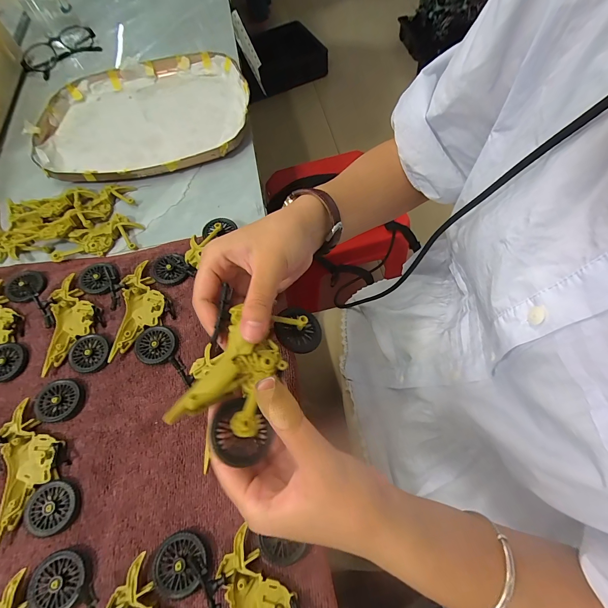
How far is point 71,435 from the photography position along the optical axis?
0.883ft

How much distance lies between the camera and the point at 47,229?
0.350m

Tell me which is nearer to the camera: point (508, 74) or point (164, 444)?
point (508, 74)

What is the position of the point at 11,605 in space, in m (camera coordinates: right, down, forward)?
(-0.201, 0.207, 0.214)

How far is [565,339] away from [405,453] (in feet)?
0.786

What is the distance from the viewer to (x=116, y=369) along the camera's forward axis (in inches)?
11.54

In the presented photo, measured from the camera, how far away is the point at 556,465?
181mm

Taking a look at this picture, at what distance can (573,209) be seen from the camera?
0.567 ft

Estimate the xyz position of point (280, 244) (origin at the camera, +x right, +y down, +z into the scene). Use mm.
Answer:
(-16, -42, 216)

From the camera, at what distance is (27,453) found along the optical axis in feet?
0.845

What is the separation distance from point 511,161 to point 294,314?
0.192 m

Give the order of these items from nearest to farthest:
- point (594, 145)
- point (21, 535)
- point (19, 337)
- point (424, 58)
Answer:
1. point (594, 145)
2. point (21, 535)
3. point (19, 337)
4. point (424, 58)

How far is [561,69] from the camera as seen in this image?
0.587ft

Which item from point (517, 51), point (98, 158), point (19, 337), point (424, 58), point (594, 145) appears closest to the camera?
point (594, 145)

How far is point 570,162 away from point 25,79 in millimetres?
759

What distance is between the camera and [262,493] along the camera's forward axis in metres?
0.178

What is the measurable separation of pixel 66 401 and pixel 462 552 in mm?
324

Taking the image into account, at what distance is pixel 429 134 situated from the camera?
0.264 meters

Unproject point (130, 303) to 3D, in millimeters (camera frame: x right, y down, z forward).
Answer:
(-175, 0, 315)

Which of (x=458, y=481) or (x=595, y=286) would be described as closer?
(x=595, y=286)

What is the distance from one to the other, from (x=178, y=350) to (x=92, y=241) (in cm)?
17.9

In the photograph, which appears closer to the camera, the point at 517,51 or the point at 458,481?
the point at 517,51

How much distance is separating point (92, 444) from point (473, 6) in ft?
7.791
